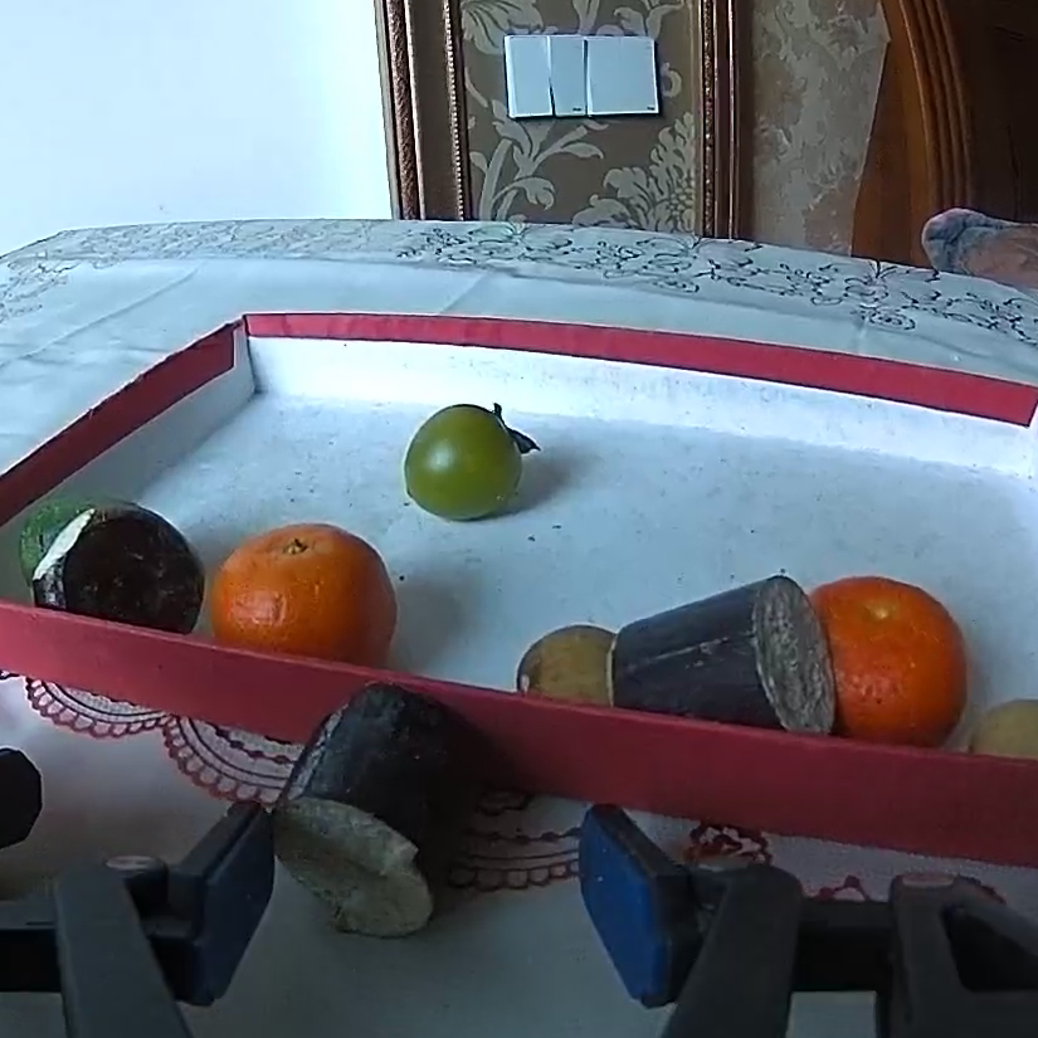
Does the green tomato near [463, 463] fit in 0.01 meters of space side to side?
no
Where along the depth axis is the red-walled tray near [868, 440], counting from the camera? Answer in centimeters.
The depth is 30 centimeters.
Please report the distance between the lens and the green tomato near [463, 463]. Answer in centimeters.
Estimated at 27 centimeters.
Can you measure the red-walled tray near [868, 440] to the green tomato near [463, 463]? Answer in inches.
The distance is about 6 inches.
